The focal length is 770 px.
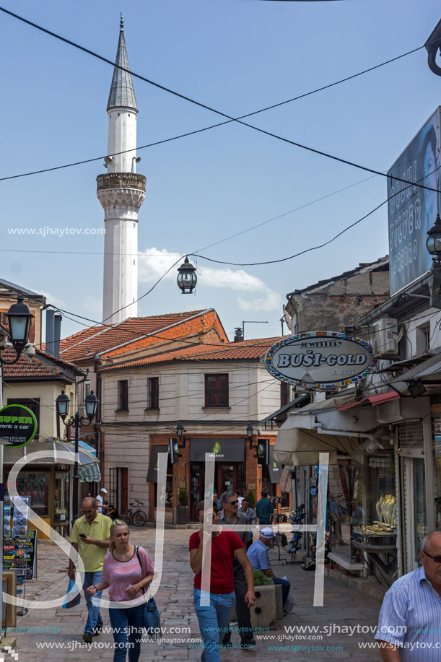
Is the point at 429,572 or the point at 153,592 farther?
the point at 153,592

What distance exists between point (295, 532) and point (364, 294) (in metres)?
6.55

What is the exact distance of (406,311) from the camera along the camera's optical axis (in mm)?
12812

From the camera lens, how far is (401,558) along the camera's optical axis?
1248 centimetres

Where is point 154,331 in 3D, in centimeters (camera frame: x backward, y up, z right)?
(-4056, 0, -348)

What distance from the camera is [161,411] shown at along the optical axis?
35.6 meters

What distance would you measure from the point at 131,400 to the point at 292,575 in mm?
22024

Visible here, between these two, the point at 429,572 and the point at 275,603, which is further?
the point at 275,603

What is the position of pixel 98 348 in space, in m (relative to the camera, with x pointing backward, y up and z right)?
(-41.16, -0.93, -6.55)

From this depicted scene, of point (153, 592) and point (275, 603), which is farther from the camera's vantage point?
point (275, 603)

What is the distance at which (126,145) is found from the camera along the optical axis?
4916 cm

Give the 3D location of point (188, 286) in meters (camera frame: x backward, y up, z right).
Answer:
(-16.89, 0.97, -0.72)

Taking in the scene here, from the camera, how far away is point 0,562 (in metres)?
8.56

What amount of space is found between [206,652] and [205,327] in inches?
1392

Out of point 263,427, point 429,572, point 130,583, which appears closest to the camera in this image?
point 429,572

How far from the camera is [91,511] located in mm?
9273

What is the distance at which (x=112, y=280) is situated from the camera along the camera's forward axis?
1941 inches

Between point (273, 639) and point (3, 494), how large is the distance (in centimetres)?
366

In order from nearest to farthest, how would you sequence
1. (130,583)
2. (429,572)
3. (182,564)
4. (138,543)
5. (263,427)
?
(429,572) < (130,583) < (182,564) < (138,543) < (263,427)

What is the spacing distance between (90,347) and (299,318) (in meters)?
22.6

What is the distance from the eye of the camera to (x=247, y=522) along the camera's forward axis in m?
11.1

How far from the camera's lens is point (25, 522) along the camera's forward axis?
45.7 feet

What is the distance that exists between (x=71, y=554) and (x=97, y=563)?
1.07 feet
